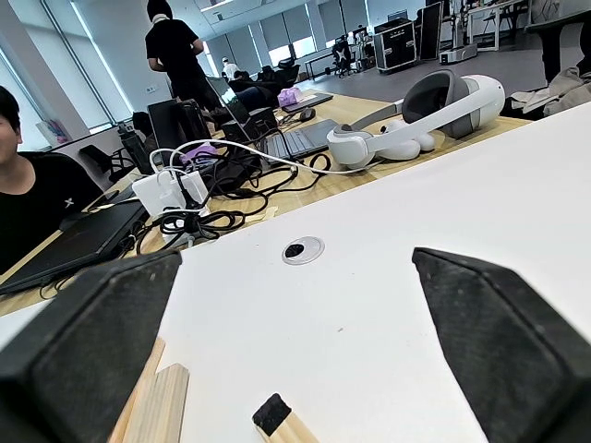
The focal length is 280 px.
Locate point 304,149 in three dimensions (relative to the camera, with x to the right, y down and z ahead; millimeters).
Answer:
(24, -231, 736)

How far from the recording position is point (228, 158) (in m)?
0.813

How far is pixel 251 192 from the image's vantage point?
0.614 m

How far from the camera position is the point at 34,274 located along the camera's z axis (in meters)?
0.545

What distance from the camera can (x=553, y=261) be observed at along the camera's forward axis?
23.4 centimetres

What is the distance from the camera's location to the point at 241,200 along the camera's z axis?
0.613 m

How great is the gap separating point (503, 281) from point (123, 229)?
0.693 m

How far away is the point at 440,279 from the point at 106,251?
1.993ft

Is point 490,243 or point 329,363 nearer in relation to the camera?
point 329,363

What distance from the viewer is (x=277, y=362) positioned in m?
0.236

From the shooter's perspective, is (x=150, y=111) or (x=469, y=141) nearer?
(x=469, y=141)

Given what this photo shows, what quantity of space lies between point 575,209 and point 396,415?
0.272m

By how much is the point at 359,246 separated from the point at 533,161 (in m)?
0.261

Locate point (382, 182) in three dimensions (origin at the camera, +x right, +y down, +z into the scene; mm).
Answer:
(141, -89, 451)

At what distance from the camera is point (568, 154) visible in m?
0.356

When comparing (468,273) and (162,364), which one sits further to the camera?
(162,364)

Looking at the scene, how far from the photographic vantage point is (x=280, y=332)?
261 millimetres
